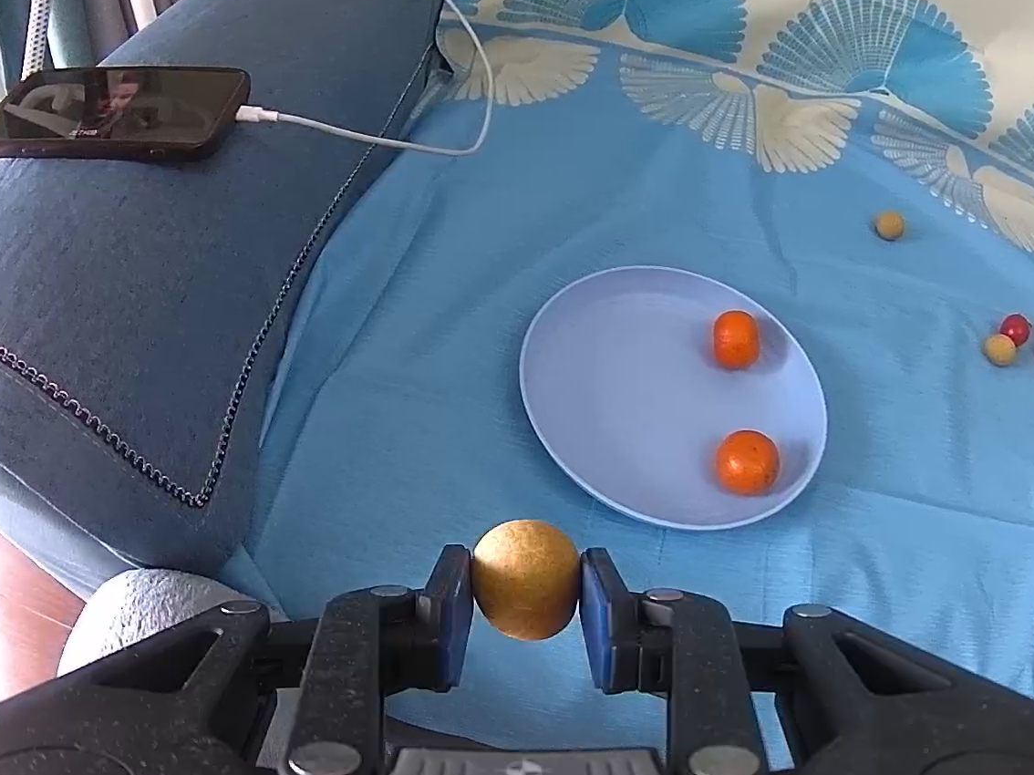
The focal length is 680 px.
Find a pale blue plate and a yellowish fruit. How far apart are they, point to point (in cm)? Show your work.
Pale blue plate: pixel (631, 404), depth ≈ 42.2 cm
Yellowish fruit: pixel (525, 564), depth ≈ 12.7 cm
Difference in the image plane ≈ 7.0 cm
Depth difference = 42.2 − 12.7 = 29.5 cm
Total distance = √(difference in the image plane² + depth difference²) = √(7.0² + 29.5²) = 30.3 cm
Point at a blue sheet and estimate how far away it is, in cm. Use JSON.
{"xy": [935, 511], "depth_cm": 39.7}
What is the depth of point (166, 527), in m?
0.290
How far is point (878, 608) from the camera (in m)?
0.356
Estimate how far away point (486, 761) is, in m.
0.062
